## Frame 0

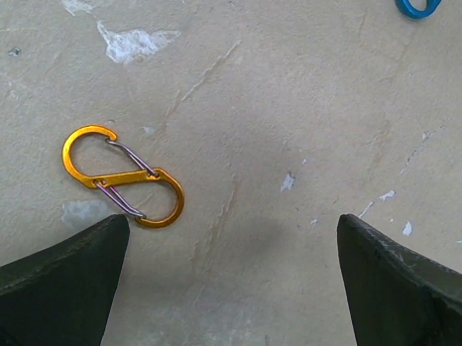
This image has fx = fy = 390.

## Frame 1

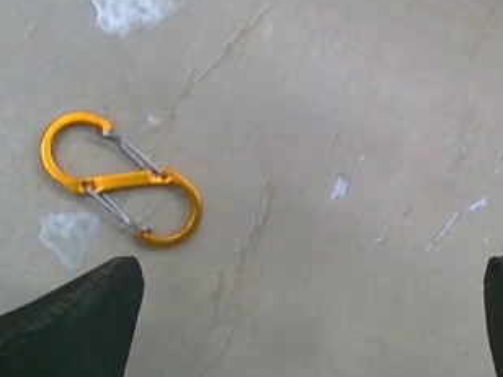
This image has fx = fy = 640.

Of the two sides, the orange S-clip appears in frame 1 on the left.
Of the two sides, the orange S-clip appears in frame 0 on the left.
